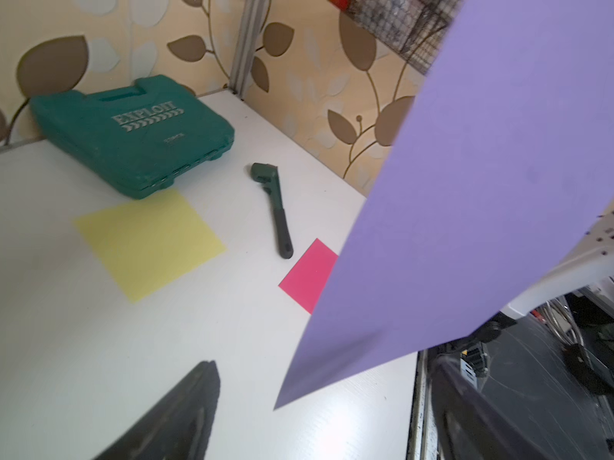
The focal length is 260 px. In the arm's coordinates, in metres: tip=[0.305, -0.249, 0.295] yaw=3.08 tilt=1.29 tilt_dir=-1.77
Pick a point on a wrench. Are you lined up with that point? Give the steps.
Wrench: pixel (279, 215)
Going straight down, the gripper lands at: (212, 459)
Error right in the image ≈ 0.024 m
Error up in the image ≈ 0.349 m
Image right, in the arm's axes = (cos(yaw), sin(yaw)) = (cos(3.08), sin(3.08)) = (-0.998, 0.062)
Image up, in the arm's axes = (-sin(yaw), cos(yaw)) = (-0.062, -0.998)
Move = error right * image right + error up * image up = 0.024 * (-0.998, 0.062) + 0.349 * (-0.062, -0.998) = (-0.046, -0.347) m
Goal = tip + move = (0.305, -0.249) + (-0.046, -0.347) = (0.259, -0.596) m
Length of the move = sqrt((-0.046)^2 + (-0.347)^2) = 0.350 m
Lined up (within 0.02 m)? 0.350 >= 0.02, so no
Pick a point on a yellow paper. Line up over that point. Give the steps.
Yellow paper: pixel (149, 242)
Going straight down, the gripper lands at: (212, 459)
Error right in the image ≈ -0.157 m
Error up in the image ≈ 0.225 m
Image right, in the arm's axes = (cos(yaw), sin(yaw)) = (cos(3.08), sin(3.08)) = (-0.998, 0.062)
Image up, in the arm's axes = (-sin(yaw), cos(yaw)) = (-0.062, -0.998)
Move = error right * image right + error up * image up = -0.157 * (-0.998, 0.062) + 0.225 * (-0.062, -0.998) = (0.143, -0.234) m
Goal = tip + move = (0.305, -0.249) + (0.143, -0.234) = (0.448, -0.483) m
Length of the move = sqrt(0.143^2 + (-0.234)^2) = 0.274 m
Already lined up (within 0.02 m)? 0.274 >= 0.02, so no
